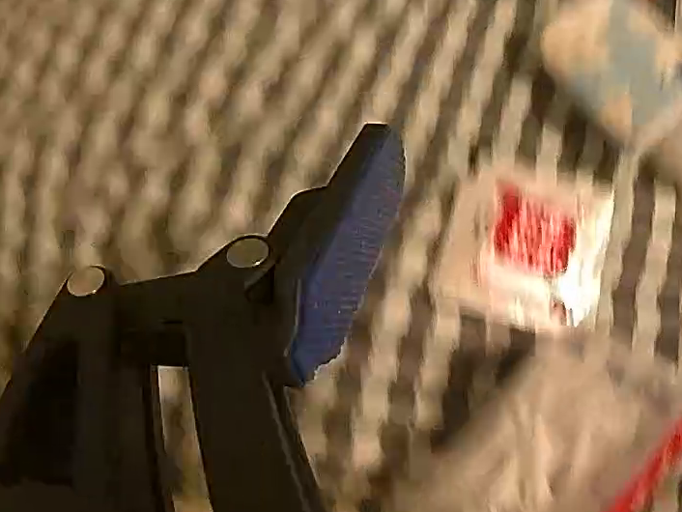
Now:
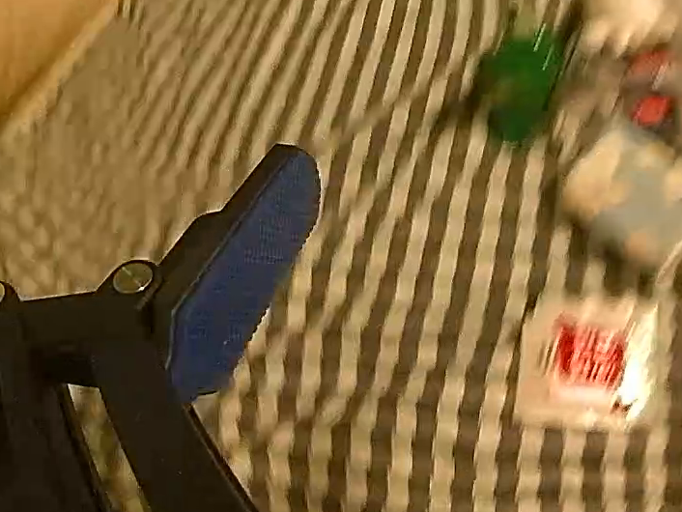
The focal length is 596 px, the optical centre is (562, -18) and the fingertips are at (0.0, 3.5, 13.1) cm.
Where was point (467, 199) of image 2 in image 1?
[422, 31]
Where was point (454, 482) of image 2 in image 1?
[344, 364]
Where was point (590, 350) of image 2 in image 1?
[534, 230]
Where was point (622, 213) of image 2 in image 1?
[596, 83]
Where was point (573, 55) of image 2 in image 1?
out of view
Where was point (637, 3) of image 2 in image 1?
out of view
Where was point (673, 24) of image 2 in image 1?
out of view
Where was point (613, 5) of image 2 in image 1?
out of view
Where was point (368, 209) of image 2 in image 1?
[309, 19]
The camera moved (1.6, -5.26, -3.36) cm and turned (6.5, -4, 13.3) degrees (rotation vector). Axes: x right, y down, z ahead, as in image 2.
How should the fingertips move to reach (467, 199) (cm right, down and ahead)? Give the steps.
Same point in image 1: (422, 31)
Lens distortion: too large to triangulate
Depth ≈ 30.7 cm
Right of the camera ≈ -5.2 cm
Down from the camera ≈ 11.8 cm
From the fingertips = (right, down, depth) - fingertips = (-5.2, 11.8, 30.7) - (0.0, 3.5, 13.1) = (-5.2, 8.3, 17.6) cm
Would closing now pinch that exact spot? no
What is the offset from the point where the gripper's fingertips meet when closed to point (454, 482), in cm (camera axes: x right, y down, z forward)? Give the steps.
Same point in image 1: (344, 364)
Lens distortion: too large to triangulate
Depth ≈ 18.9 cm
Right of the camera ≈ -4.7 cm
Down from the camera ≈ 21.9 cm
From the fingertips = (right, down, depth) - fingertips = (-4.7, 21.9, 18.9) - (0.0, 3.5, 13.1) = (-4.7, 18.4, 5.8) cm
Would closing now pinch that exact spot? no
